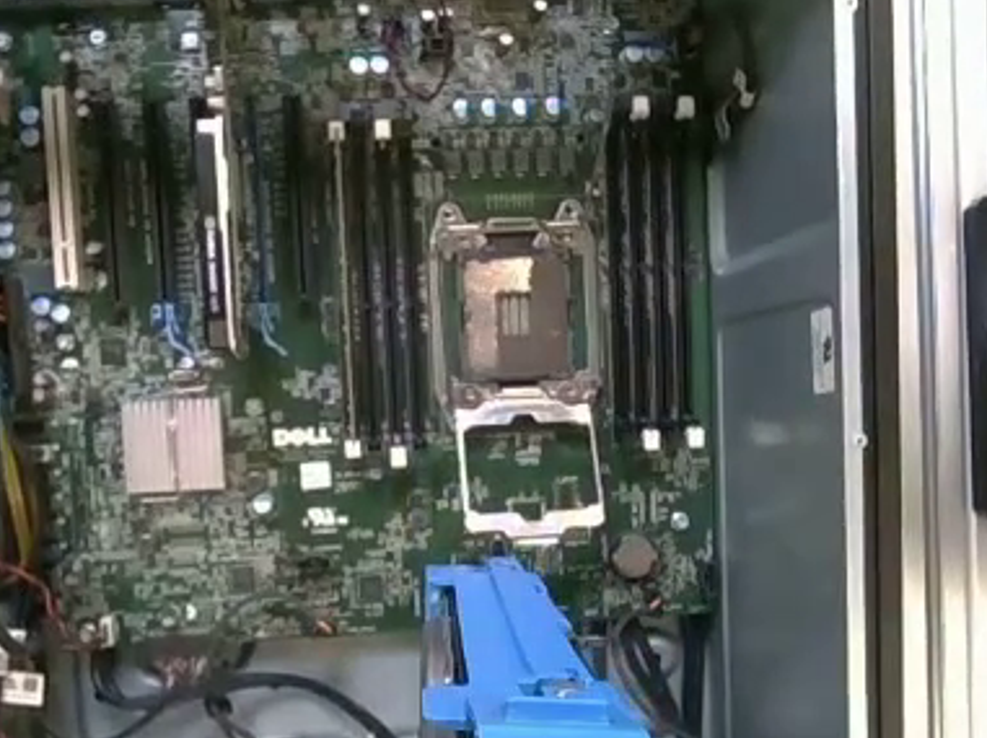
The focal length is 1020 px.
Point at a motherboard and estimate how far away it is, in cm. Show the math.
Position in the image: (351, 257)
Edge pixels: (25, 326), (705, 284)
Size in pixels = √((705 − 25)² + (326 − 284)²) = 681 px
Physical size ≈ 30.6 cm
Depth = focal length × physical size ÷ size in pixels = 1020 × 30.6 ÷ 681 = 45.8 cm
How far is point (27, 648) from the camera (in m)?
0.420
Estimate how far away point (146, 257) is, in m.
0.451
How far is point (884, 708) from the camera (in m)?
0.336
